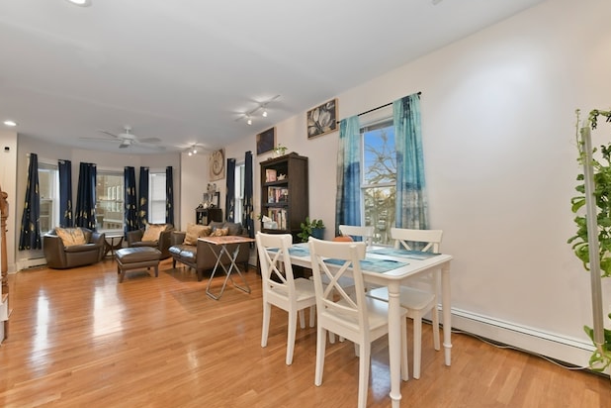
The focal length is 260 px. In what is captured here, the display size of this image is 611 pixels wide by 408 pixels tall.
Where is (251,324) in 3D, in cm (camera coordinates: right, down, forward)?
(-54, 120, 265)

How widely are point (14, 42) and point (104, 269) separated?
4.09 meters

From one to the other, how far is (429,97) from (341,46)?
1.03 meters

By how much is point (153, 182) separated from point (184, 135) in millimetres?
2743

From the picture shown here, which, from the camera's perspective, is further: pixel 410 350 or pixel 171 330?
pixel 171 330

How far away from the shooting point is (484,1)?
6.56 feet

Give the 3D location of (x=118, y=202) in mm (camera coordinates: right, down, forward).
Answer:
(-5019, -46, 7118)

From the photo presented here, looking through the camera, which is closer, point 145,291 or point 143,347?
point 143,347

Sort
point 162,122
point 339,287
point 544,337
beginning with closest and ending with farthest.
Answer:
1. point 339,287
2. point 544,337
3. point 162,122

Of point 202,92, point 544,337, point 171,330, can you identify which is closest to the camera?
point 544,337

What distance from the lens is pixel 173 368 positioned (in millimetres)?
1929

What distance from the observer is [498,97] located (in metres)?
2.24

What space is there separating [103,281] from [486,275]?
5281 millimetres

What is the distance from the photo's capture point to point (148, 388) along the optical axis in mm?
1717

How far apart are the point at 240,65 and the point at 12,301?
409 cm

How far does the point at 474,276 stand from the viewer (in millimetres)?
2391

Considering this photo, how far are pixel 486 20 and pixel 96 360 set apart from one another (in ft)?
13.7

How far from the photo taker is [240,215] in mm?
5765

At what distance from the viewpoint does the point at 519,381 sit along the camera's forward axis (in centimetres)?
173

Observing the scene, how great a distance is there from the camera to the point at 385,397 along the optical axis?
1.61 meters

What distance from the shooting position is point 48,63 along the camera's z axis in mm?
2722

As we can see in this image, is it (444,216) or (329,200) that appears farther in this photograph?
(329,200)

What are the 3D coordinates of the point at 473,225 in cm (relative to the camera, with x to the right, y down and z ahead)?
(154, 19, 240)
